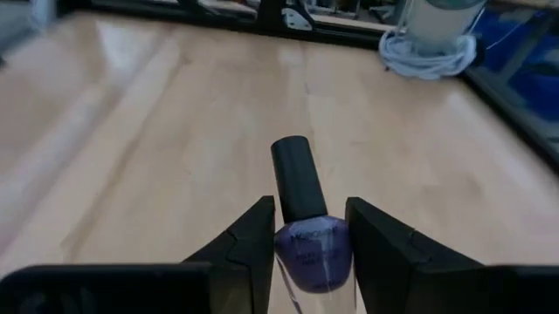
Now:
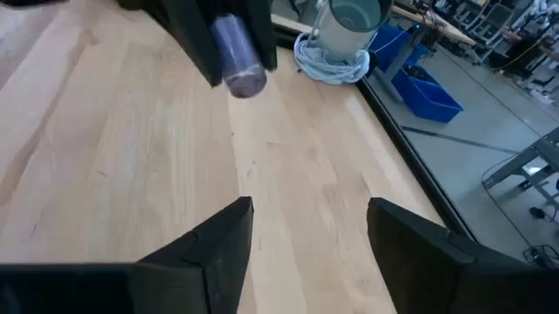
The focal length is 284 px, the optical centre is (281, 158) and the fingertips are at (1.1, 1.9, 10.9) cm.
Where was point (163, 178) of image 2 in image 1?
[242, 176]
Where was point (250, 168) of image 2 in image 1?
[332, 166]
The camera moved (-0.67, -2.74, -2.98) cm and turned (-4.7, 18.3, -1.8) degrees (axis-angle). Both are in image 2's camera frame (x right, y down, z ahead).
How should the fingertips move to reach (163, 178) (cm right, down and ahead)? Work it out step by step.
Same point in image 1: (242, 176)
Lens distortion: small
Without the rotation = (242, 176) rotated by (4.7, -18.3, 1.8) degrees = (142, 150)
Disparity in y = 150 - 178 = -28 px
Pixels from centre = 150 - 158 = -8 px
Depth = (focal length × move down - pixels from centre × move ahead) / disparity = (284 × (-2.74) - (-8) × (-2.98)) / (-28) = (-778.16 - 23.84) / (-28) = -802 / (-28) = 28.6 cm
Right of the camera = (x - centre x) × depth / focal length = (163 - 281) × 28.6 / 284 = -11.9 cm
Down from the camera = (y - centre y) × depth / focal length = (178 - 158) × 28.6 / 284 = 2.0 cm
Offset = (right, down, depth) - fingertips = (-11.9, 2.0, 28.6) - (1.1, 1.9, 10.9) = (-13.0, 0.1, 17.7) cm
Would the fingertips close on that exact spot? no
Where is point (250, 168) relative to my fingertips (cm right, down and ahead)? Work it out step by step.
Same point in image 1: (332, 166)
Lens distortion: small
Without the rotation = (332, 166) rotated by (4.7, -18.3, 1.8) degrees = (241, 143)
Disparity in y = 143 - 168 = -25 px
Pixels from centre = 143 - 158 = -15 px
Depth = (focal length × move down - pixels from centre × move ahead) / disparity = (284 × (-2.74) - (-15) × (-2.98)) / (-25) = (-778.16 - 44.7) / (-25) = -822.86 / (-25) = 32.9 cm
Right of the camera = (x - centre x) × depth / focal length = (250 - 281) × 32.9 / 284 = -3.6 cm
Down from the camera = (y - centre y) × depth / focal length = (168 - 158) × 32.9 / 284 = 1.2 cm
Offset = (right, down, depth) - fingertips = (-3.6, 1.2, 32.9) - (1.1, 1.9, 10.9) = (-4.7, -0.7, 22.0) cm
Would the fingertips close on that exact spot? no
